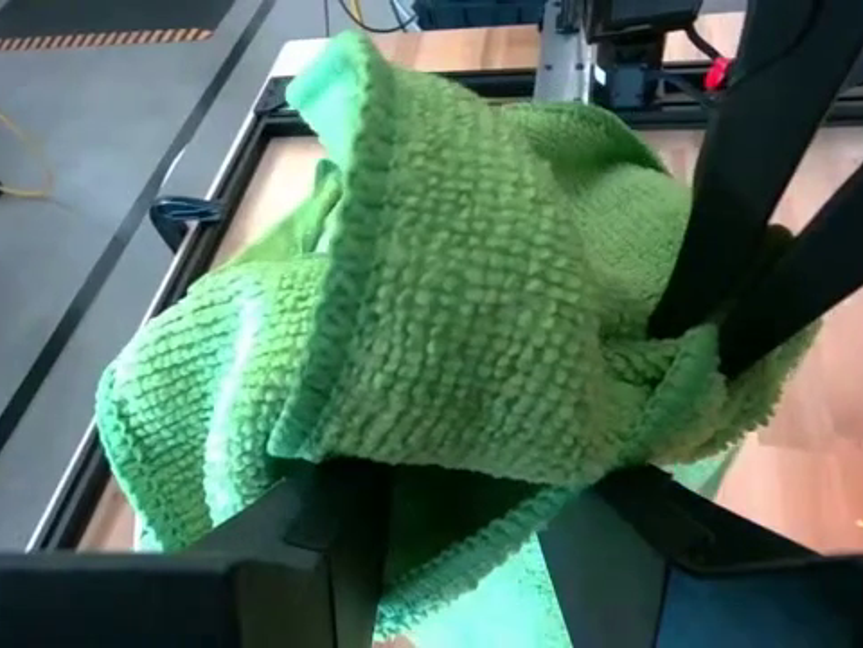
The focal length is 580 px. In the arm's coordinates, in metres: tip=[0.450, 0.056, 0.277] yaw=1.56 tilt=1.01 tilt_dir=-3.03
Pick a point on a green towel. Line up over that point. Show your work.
Green towel: pixel (491, 288)
Where the gripper would land: (460, 431)
Offset right in the image ~ 0.009 m
Offset up in the image ~ -0.009 m (as if seen from straight overhead; perspective puts the point's pixel above the landing spot)
Image right, in the arm's axes = (cos(yaw), sin(yaw)) = (cos(1.56), sin(1.56)) = (0.011, 1.000)
Image up, in the arm's axes = (-sin(yaw), cos(yaw)) = (-1.000, 0.011)
Move = offset right * image right + offset up * image up = 0.009 * (0.011, 1.000) + (-0.009) * (-1.000, 0.011) = (0.009, 0.009) m
New position = tip + move = (0.450, 0.056) + (0.009, 0.009) = (0.459, 0.065) m
Distance to move = sqrt(0.009**2 + 0.009**2) = 0.013 m
Lined up to begin with (within 0.02 m)? 0.013 < 0.02, so yes
